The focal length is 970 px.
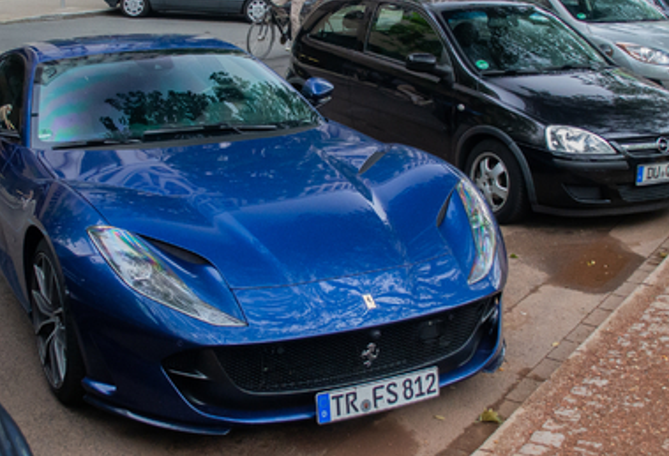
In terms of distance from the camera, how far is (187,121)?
4.94m

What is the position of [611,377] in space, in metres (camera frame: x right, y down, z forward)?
(1.22, 0.66, 4.42)

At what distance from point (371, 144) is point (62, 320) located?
1.89m

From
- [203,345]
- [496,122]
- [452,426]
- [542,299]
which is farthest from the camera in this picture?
[496,122]

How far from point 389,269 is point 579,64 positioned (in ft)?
14.8

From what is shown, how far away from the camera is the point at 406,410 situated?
4253 millimetres

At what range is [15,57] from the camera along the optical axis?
18.0 ft

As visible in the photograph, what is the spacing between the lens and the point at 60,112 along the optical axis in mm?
4819

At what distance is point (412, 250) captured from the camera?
398 cm

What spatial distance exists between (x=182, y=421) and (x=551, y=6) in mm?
8450

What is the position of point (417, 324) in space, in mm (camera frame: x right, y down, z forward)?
(318, 369, 3799)

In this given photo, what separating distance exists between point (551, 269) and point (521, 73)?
1.84 m

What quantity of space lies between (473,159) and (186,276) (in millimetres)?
3953

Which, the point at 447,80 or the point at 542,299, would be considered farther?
the point at 447,80

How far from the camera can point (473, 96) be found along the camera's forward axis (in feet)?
23.5

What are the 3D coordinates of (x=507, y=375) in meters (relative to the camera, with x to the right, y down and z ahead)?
(0.80, 0.68, 4.62)

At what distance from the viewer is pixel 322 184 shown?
4.29 m

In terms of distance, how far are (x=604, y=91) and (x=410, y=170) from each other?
3.15 meters

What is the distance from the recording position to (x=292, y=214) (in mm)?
3996

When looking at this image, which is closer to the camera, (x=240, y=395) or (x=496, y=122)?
(x=240, y=395)

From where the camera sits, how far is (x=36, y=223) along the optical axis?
415cm

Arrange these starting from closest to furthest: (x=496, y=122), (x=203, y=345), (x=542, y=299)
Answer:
(x=203, y=345), (x=542, y=299), (x=496, y=122)

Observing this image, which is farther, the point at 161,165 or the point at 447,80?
the point at 447,80
